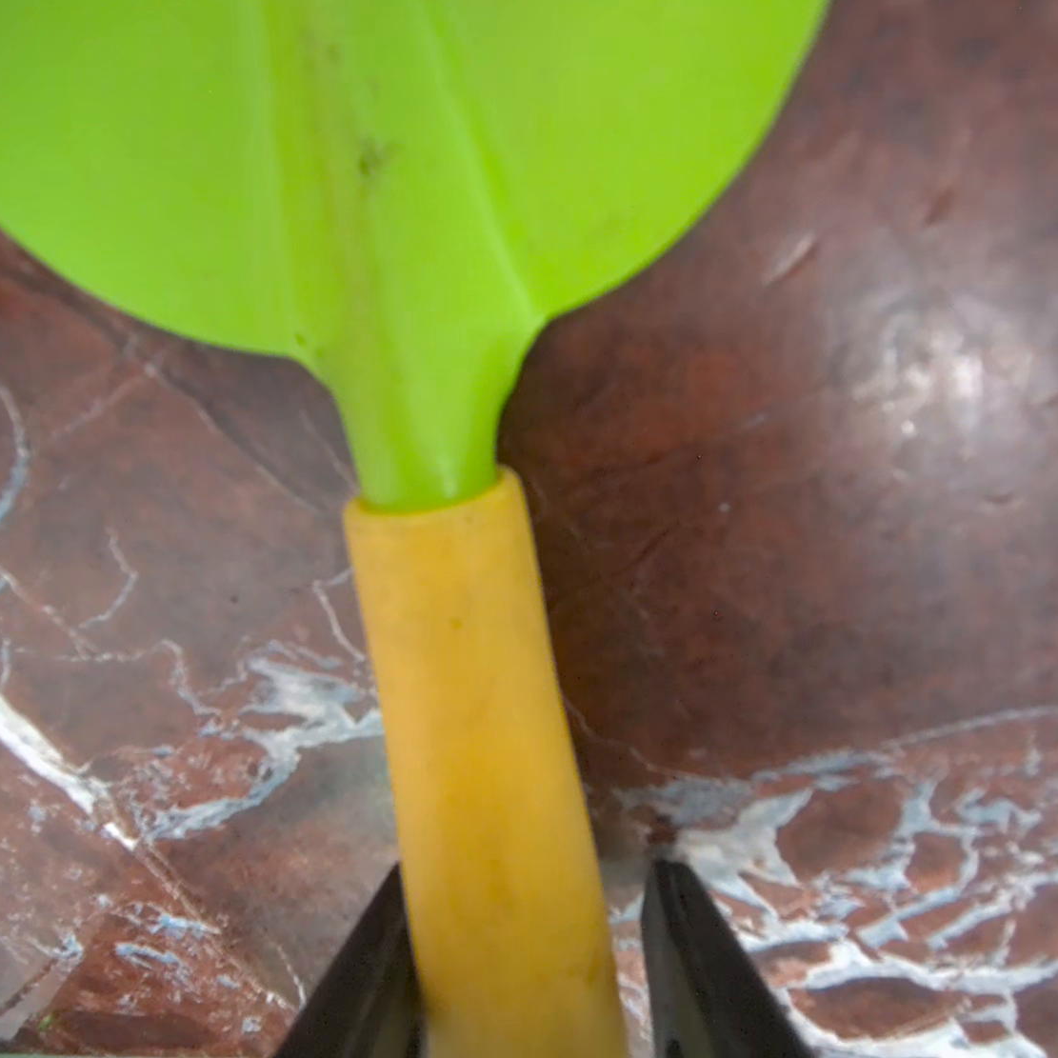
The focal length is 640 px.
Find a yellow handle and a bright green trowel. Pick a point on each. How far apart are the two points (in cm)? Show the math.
Yellow handle: at (497, 852), depth ~ 6.4 cm
Bright green trowel: at (345, 157), depth ~ 5.1 cm
Difference in the image plane ~ 5.9 cm
Depth difference = 6.4 - 5.1 = 1.3 cm
Distance = sqrt(difference in the image plane**2 + depth difference**2) = sqrt(5.9**2 + 1.3**2) = 6.0 cm
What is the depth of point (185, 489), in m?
0.076
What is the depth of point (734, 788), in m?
0.088
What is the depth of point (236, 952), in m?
0.136
